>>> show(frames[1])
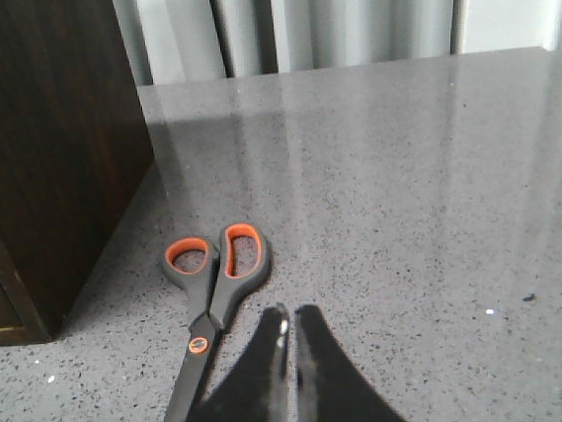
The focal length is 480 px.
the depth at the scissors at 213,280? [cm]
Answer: 32.4 cm
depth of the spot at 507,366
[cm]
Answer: 25.2 cm
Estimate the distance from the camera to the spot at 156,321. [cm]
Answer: 30.7 cm
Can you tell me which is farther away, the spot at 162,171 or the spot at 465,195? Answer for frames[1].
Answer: The spot at 162,171
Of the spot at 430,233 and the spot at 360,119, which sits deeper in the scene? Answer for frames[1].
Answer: The spot at 360,119
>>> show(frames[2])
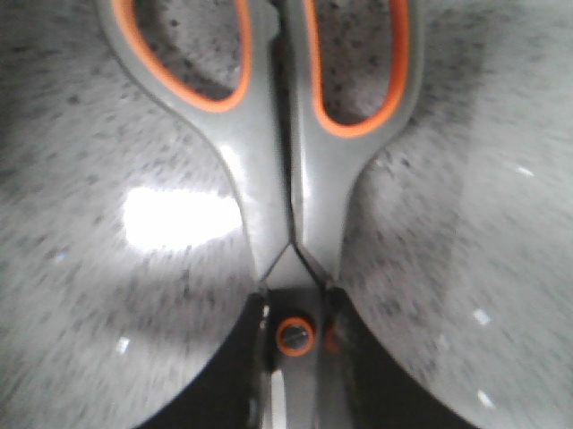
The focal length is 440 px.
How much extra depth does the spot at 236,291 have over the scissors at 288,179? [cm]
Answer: 3.0 cm
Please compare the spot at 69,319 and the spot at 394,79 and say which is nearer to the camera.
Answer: The spot at 394,79
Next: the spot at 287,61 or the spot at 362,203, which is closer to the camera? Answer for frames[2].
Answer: The spot at 287,61
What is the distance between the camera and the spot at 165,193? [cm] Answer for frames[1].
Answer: 44.5 cm
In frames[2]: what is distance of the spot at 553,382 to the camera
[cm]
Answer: 14.7 cm
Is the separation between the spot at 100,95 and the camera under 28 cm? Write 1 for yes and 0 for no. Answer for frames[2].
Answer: 1
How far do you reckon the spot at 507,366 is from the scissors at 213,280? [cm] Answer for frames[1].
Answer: 18.1 cm
